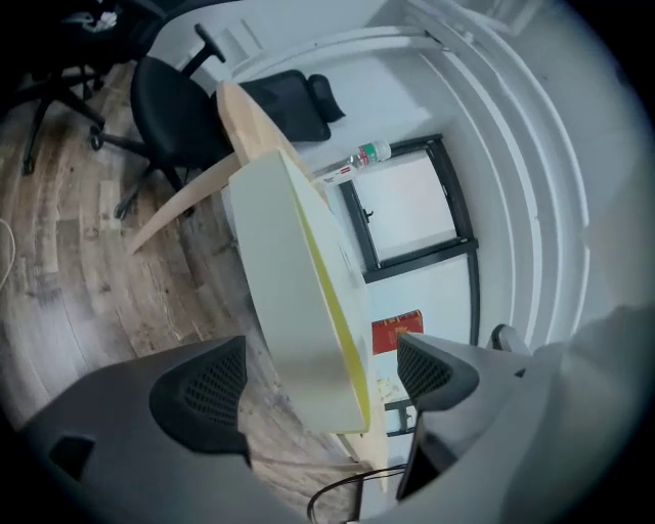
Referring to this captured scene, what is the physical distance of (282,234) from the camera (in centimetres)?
9.4

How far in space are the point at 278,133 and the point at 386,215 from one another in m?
1.017

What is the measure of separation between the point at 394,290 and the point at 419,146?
117.7 cm

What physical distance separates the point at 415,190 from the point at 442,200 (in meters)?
0.244

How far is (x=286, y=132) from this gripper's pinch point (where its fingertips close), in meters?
0.926

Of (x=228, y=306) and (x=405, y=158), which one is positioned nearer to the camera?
(x=228, y=306)

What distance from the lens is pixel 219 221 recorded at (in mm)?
950

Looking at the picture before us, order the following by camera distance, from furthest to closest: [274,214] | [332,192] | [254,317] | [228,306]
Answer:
[332,192] > [254,317] > [228,306] > [274,214]

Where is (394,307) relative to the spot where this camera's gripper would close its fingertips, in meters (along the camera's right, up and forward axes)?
(0.562, -0.344, 1.103)

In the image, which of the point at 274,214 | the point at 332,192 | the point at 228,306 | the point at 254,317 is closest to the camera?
the point at 274,214

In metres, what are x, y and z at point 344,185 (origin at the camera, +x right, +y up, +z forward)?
(0.133, 0.571, 1.107)

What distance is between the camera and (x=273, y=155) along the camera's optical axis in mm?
96

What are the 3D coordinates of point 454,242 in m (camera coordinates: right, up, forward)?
(1.016, 0.147, 1.019)

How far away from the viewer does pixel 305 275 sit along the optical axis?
0.299 ft

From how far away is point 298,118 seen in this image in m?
0.654

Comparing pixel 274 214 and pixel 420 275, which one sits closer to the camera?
pixel 274 214

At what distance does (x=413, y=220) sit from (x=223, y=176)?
1.241 m

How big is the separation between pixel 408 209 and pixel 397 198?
125mm

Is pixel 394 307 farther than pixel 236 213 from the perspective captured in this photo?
Yes

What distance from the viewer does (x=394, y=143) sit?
94.6cm

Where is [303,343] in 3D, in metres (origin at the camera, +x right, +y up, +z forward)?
(-0.015, -0.053, 0.091)

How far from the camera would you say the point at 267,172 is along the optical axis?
97mm

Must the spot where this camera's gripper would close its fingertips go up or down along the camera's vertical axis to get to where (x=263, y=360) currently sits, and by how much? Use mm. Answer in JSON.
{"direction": "down", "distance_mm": 655}

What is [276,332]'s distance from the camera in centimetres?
9.5

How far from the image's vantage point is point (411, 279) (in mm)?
1160

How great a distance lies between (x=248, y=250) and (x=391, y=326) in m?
0.699

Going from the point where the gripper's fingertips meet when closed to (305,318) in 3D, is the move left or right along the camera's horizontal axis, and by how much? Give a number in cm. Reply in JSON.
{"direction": "left", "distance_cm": 2.1}
